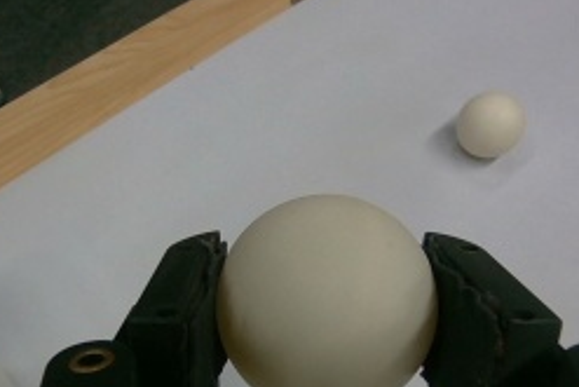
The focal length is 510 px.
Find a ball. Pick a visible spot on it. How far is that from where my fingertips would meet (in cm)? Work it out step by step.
Where the fingertips would meet: at (317, 292), depth: about 11.4 cm
Ball: at (493, 116), depth: about 29.9 cm
Forward = object depth - fingertip depth = 29.9 - 11.4 = 18.5 cm
Right of the fingertips: about 11.9 cm
Down from the fingertips: about -9.2 cm
Straight-line distance = sqrt(forward^2 + right^2 + down^2) = sqrt(18.5^2 + 11.9^2 + (-9.2)^2) = 23.8 cm
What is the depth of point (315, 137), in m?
0.343
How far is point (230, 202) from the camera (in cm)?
31.8
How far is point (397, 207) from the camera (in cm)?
31.0
